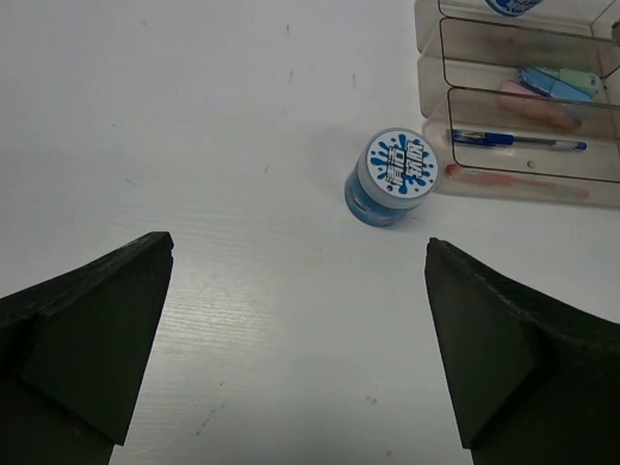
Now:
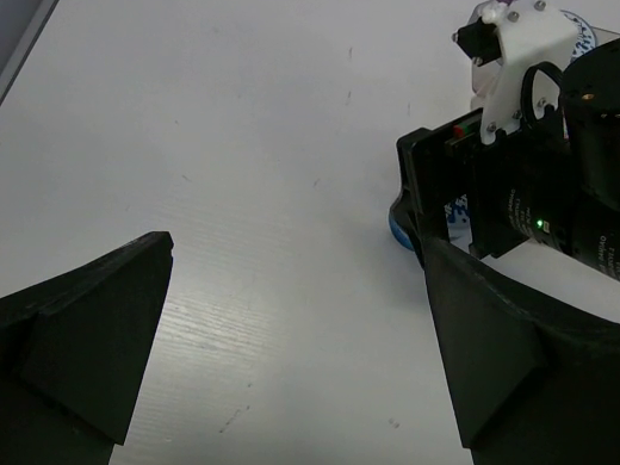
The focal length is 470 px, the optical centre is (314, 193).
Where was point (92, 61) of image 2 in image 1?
[15, 71]
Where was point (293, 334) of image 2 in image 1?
[260, 326]
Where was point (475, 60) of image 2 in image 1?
moved
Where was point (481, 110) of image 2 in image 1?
moved
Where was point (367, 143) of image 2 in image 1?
[315, 121]
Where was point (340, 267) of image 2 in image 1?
[300, 252]
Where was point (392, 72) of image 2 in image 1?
[334, 44]
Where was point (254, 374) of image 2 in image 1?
[225, 372]
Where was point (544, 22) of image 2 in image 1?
moved
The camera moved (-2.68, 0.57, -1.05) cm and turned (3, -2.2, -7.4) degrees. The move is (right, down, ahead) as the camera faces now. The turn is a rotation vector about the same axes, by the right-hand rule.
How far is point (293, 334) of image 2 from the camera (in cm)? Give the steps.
Match in image 1: (260, 326)
Lens distortion: small
Without the rotation = (260, 326) rotated by (-3, 2.2, 7.4) degrees = (259, 345)
Parallax in x = 259 − 293 = -34 px
Pixels from centre = 259 − 314 = -55 px
Depth = (focal length × move right − pixels from centre × move ahead) / parallax = (470 × (-2.68) − (-55) × (-1.05)) / (-34) = (-1259.6 − 57.75) / (-34) = -1317.35 / (-34) = 38.7 cm
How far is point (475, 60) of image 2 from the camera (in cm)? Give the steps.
Match in image 1: it moved, so can't triangulate
Depth ≈ 26.6 cm
